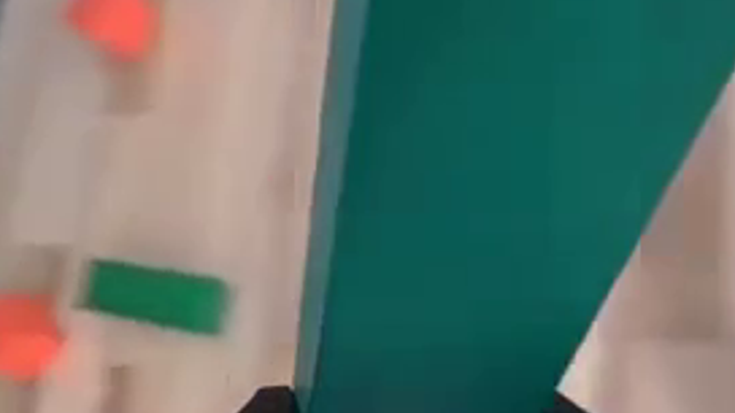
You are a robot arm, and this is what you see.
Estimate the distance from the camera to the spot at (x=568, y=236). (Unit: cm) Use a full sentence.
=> The range from the camera to the spot at (x=568, y=236) is 7.1 cm.
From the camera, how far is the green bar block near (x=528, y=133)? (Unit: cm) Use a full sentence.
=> In this image, the depth of the green bar block near (x=528, y=133) is roughly 6.3 cm.
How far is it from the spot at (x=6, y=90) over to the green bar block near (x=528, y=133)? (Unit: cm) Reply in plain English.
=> Straight-line distance, the spot at (x=6, y=90) to the green bar block near (x=528, y=133): 49.1 cm.
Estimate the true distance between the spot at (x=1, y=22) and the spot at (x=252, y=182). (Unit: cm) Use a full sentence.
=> The 3D distance between the spot at (x=1, y=22) and the spot at (x=252, y=182) comes to 22.4 cm.
